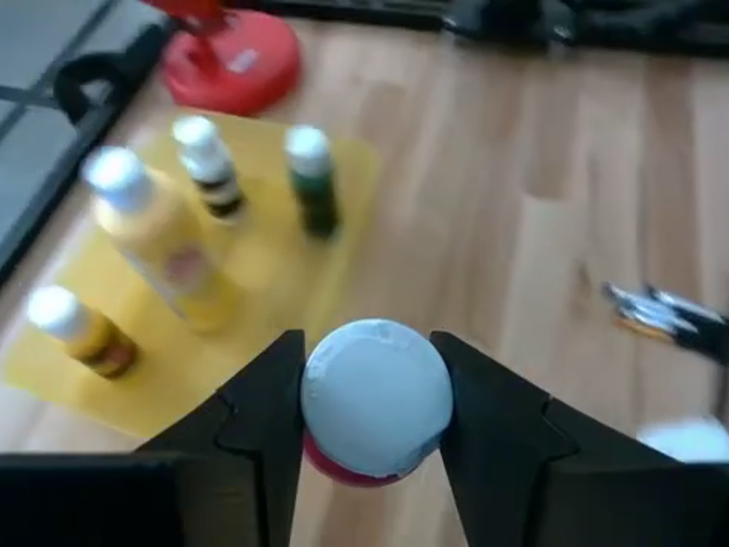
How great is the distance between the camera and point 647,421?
333mm

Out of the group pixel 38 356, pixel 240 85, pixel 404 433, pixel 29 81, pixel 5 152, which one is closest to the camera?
pixel 404 433

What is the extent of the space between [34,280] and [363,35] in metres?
0.418

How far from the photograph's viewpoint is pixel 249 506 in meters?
0.056

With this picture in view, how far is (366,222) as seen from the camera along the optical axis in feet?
1.380

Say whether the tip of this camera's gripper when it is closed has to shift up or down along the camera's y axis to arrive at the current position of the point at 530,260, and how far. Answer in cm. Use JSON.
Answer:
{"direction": "up", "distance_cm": 3.0}

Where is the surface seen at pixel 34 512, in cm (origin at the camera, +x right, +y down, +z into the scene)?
(-2.4, 1.7, 3.3)

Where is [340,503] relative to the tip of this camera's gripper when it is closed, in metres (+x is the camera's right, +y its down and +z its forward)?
(-0.016, 0.127, 0.203)

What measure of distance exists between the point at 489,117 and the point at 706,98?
0.195 metres

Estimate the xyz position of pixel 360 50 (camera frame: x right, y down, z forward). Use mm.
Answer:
(-5, -241, 534)

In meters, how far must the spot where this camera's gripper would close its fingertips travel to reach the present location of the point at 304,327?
0.269

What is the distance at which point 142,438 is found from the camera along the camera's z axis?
13.20 inches

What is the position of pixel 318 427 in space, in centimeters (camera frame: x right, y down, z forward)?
(-0.8, 2.6, 8.1)

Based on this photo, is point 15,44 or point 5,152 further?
point 15,44

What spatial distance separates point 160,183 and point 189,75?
0.274 metres

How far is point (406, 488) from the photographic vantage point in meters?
0.316

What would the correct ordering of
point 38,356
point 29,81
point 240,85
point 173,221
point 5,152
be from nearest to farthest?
point 173,221
point 38,356
point 240,85
point 5,152
point 29,81

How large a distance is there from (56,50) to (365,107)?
2.140 meters

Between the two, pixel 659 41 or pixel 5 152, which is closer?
pixel 659 41

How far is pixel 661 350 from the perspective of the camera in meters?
0.356

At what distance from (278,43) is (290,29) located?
0.031m

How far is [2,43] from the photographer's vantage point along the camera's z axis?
2.045 m

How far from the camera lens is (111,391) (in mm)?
353

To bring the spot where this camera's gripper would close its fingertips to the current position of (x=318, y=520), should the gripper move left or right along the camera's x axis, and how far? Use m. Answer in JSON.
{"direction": "left", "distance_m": 0.030}

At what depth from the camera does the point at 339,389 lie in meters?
0.082

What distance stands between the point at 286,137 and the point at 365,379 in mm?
426

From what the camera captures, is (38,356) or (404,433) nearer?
(404,433)
